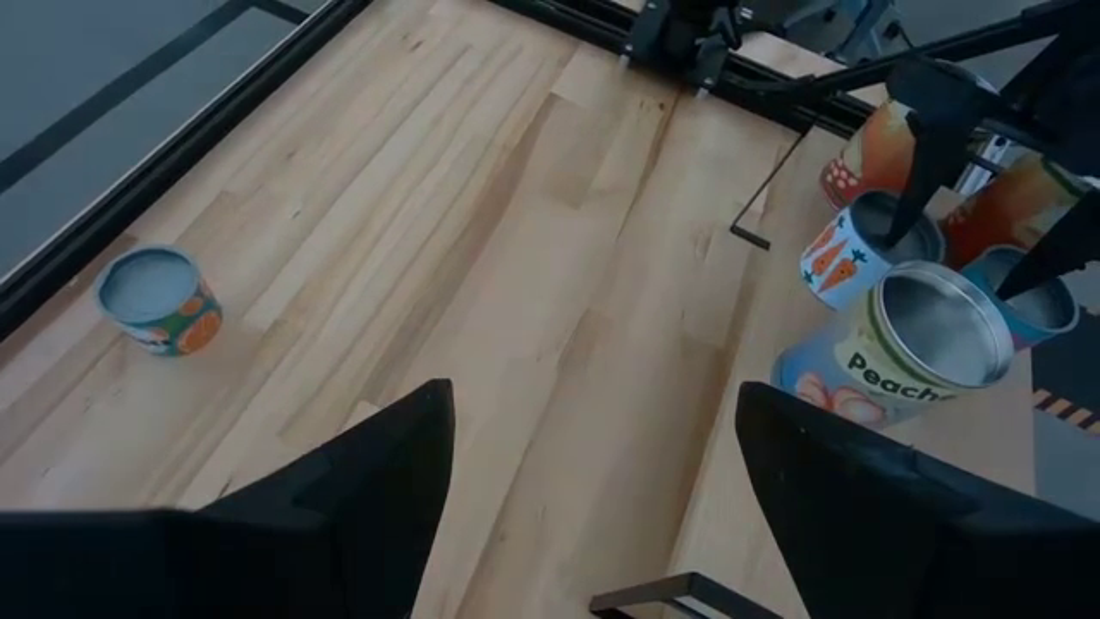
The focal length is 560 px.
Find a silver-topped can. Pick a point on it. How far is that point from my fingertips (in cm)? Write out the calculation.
Where the fingertips would meet: pixel (605, 412), depth ≈ 11.0 cm
Silver-topped can: pixel (915, 349), depth ≈ 26.2 cm
Forward = object depth - fingertip depth = 26.2 - 11.0 = 15.2 cm
Right of the fingertips ≈ 16.2 cm
Down from the fingertips ≈ -0.2 cm
Distance = sqrt(forward^2 + right^2 + down^2) = sqrt(15.2^2 + 16.2^2 + (-0.2)^2) = 22.2 cm
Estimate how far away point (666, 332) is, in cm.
52.8
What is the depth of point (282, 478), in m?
0.065
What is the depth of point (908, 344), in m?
0.263
